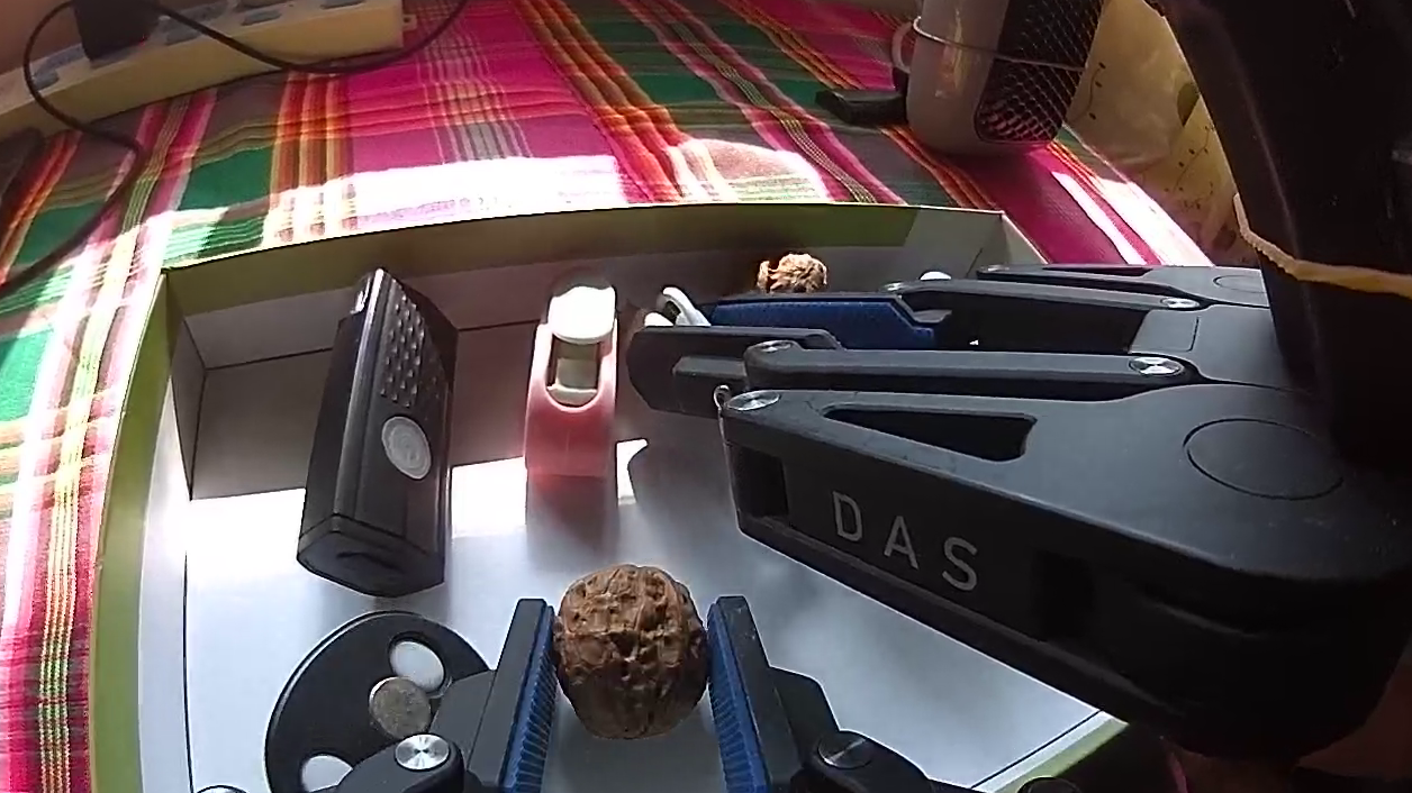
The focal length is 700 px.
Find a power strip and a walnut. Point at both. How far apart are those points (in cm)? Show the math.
Power strip: at (337, 17), depth: about 26.1 cm
Walnut: at (631, 655), depth: about 10.5 cm
Gap in the image plane: about 27.2 cm
Depth gap = 26.1 - 10.5 = 15.6 cm
Total distance = sqrt(gap in the image plane^2 + depth gap^2) = sqrt(27.2^2 + 15.6^2) = 31.4 cm
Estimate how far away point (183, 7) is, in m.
0.303
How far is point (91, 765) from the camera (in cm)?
6.9
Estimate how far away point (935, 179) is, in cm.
27.5
